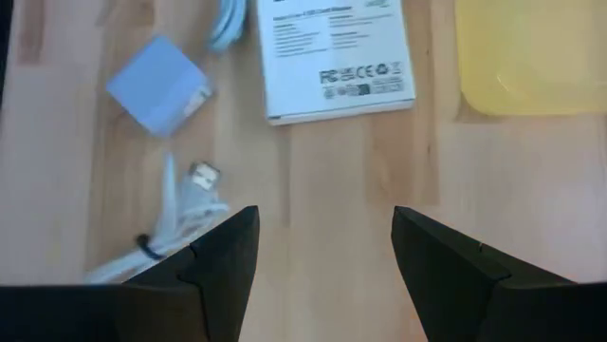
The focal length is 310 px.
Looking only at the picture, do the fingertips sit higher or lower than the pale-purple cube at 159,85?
Lower
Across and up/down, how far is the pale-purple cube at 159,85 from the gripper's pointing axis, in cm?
9.4 cm left; 3.9 cm up
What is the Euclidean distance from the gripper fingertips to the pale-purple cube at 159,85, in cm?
13.5 cm
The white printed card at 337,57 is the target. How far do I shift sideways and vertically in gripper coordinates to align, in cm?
0.8 cm right; 5.4 cm up
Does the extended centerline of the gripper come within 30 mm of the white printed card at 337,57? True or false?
False
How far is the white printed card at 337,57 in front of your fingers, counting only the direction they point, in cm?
9.1 cm
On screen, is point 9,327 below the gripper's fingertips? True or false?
True
